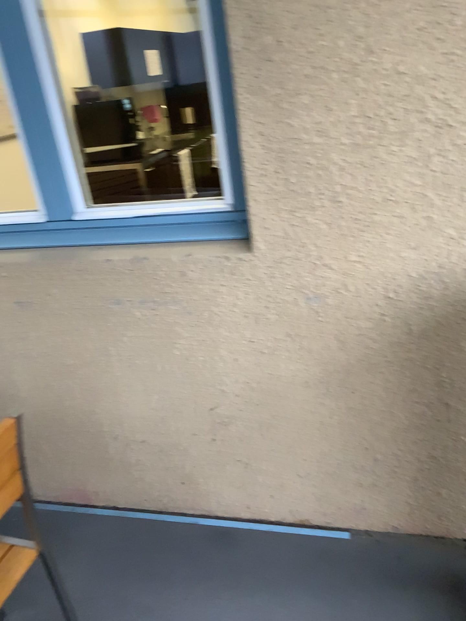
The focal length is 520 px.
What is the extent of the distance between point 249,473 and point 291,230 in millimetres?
866

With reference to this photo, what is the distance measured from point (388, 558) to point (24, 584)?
1.13m

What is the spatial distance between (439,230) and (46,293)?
1170mm

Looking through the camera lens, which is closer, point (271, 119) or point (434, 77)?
point (434, 77)

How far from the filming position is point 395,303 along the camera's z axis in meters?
1.35

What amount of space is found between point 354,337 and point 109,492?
1.14 metres

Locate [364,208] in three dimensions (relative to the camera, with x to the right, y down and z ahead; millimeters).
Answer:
(325, -234, 1268)

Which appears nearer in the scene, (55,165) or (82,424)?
(55,165)

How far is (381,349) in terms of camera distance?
1.42 meters

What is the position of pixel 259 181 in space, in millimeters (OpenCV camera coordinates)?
(70, -308, 1304)

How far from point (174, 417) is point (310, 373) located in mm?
498

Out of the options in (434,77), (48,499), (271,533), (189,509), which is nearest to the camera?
(434,77)

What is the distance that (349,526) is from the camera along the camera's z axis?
1.71 metres

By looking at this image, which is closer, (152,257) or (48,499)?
(152,257)

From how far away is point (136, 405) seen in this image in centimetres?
173

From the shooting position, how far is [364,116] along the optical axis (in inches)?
46.4

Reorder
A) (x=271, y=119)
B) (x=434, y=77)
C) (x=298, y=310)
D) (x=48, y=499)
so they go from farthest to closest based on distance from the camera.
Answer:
(x=48, y=499), (x=298, y=310), (x=271, y=119), (x=434, y=77)

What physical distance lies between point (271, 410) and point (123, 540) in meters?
0.74

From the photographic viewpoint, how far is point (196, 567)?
1.67 m

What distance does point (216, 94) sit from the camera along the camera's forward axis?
56.1 inches

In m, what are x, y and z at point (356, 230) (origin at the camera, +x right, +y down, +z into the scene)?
(0.31, -0.18, 1.30)

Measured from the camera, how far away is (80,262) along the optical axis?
1.55 metres

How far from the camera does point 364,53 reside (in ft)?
3.69
